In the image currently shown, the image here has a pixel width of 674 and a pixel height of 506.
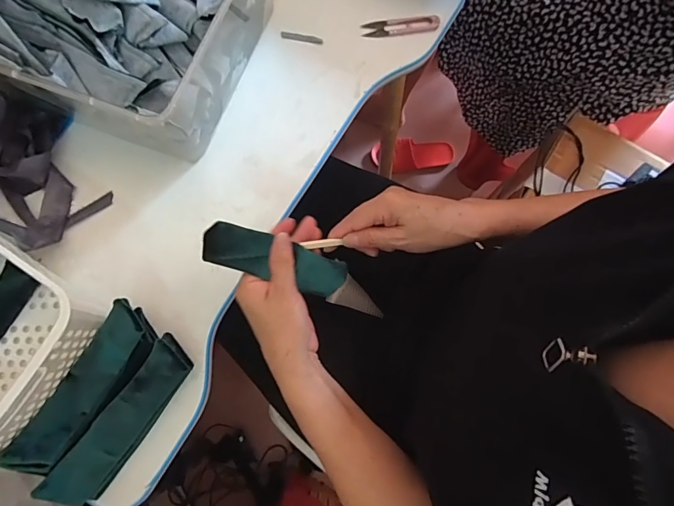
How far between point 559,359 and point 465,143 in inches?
40.99

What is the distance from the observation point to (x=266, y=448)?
1.03 metres

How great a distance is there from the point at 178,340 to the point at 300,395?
0.19m

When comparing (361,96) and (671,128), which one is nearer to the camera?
(361,96)

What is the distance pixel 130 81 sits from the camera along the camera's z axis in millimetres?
422

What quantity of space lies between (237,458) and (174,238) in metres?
0.74

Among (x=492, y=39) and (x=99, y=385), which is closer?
(x=99, y=385)

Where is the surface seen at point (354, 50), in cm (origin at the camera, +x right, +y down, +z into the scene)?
(2.4, -27.0, 55.9)

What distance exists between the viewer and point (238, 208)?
0.50 meters

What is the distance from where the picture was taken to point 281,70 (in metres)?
0.56

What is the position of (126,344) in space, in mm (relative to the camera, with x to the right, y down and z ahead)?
(-217, 95, 433)

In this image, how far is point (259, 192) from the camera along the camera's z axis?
0.51 meters

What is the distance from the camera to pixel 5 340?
1.539ft

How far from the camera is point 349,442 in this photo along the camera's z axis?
36.1 centimetres

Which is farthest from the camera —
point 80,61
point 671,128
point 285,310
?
point 671,128

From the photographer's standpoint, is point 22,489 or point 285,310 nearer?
point 285,310

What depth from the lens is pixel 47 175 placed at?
50.0 cm

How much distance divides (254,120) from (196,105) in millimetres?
94

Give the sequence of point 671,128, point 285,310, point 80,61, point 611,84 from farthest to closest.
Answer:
point 671,128
point 611,84
point 80,61
point 285,310

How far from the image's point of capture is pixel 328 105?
54.4 cm

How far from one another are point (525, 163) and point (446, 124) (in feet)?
0.91

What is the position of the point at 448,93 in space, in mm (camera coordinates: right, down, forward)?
(311, -443, 1165)

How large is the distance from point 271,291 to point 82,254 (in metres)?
0.27
